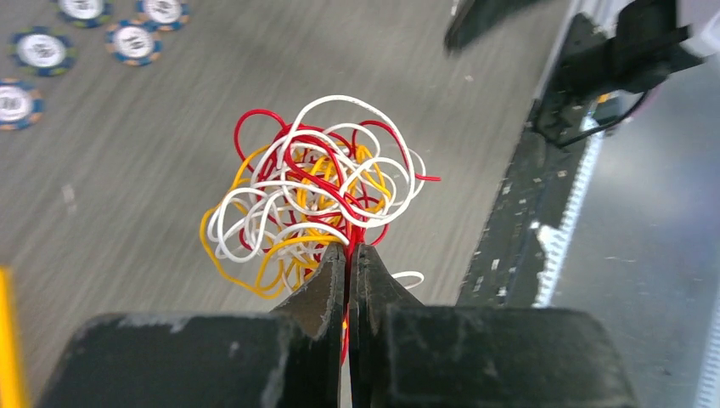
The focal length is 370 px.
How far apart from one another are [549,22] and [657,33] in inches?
6.24

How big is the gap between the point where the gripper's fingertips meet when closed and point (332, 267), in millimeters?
38

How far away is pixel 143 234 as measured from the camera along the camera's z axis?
0.307 meters

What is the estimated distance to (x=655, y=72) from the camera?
385mm

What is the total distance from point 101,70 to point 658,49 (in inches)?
20.69

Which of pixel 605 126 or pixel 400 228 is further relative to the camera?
pixel 605 126

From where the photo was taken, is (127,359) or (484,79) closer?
(127,359)

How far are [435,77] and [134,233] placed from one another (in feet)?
1.141

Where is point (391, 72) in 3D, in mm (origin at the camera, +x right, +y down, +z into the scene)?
(35, -146, 405)

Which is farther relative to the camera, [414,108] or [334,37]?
[414,108]

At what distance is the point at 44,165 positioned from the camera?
11.24 inches

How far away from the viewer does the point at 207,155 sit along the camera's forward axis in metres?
0.330

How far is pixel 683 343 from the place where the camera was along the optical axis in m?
0.555

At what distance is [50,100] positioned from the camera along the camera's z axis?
0.290 metres

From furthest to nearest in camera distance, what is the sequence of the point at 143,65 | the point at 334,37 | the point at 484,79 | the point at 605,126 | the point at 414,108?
the point at 605,126
the point at 484,79
the point at 414,108
the point at 334,37
the point at 143,65

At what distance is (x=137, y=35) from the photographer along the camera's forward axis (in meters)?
0.315

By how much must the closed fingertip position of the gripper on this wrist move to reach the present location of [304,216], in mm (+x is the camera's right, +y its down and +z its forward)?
(-20, -14, 3)

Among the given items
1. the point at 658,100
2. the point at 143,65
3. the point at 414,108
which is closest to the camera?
the point at 143,65

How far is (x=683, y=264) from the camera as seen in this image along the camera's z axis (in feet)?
1.867

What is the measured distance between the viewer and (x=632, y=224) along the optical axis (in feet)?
1.743

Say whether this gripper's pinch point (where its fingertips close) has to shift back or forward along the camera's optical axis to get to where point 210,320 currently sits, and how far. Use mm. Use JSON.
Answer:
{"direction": "back", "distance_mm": 116}

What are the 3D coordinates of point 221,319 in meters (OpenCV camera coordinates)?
(-0.013, 0.010, 0.033)

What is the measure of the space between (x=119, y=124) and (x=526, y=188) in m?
0.447

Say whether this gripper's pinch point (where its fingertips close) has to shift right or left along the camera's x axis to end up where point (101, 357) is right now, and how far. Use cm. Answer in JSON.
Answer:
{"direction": "left", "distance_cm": 1.8}

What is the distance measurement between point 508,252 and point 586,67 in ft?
0.828

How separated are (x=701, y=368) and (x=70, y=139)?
869mm

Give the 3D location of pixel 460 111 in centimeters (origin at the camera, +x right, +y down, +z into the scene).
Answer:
(12.0, -11.1, 43.6)
